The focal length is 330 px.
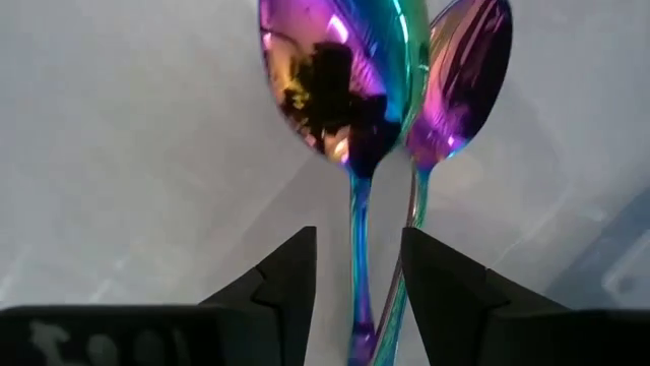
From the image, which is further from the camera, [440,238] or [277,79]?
[440,238]

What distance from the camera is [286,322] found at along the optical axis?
65mm

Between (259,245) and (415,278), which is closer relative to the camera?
(415,278)

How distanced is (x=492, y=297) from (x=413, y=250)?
0.030 metres

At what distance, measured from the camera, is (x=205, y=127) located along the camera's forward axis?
0.445 feet

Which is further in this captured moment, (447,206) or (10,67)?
(447,206)

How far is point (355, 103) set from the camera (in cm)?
9.1

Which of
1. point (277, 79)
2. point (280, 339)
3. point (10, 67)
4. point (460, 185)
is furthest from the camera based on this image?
point (460, 185)

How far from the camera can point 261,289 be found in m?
0.064

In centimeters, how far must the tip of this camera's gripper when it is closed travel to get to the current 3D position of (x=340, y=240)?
5.3

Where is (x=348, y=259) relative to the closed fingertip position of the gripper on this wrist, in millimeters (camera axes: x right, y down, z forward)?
(-1, 19, 55)

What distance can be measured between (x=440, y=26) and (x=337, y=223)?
0.304 feet

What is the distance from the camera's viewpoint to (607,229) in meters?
0.191

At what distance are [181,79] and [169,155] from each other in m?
0.031

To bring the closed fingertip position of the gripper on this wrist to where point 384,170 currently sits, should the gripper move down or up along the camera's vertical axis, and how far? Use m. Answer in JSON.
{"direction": "up", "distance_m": 0.026}

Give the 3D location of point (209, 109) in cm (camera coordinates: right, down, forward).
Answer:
(-4.9, -3.1, 13.4)

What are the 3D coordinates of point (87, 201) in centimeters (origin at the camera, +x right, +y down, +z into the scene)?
(-10.0, 0.7, 13.4)

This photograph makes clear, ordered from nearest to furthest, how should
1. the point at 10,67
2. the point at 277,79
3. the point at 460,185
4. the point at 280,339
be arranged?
the point at 280,339
the point at 277,79
the point at 10,67
the point at 460,185

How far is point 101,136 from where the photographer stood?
129 millimetres

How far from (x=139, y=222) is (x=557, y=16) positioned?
21.0 cm

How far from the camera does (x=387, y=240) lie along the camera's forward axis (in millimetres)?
165

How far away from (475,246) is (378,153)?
0.367 feet

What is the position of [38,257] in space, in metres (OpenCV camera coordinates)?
(-0.122, 0.030, 0.136)

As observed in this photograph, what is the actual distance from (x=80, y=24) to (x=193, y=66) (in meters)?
0.040

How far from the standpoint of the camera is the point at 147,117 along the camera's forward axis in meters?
0.130

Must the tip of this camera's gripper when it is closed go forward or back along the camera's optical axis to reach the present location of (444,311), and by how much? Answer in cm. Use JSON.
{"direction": "back", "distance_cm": 3.5}

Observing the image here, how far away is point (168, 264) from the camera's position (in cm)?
14.8
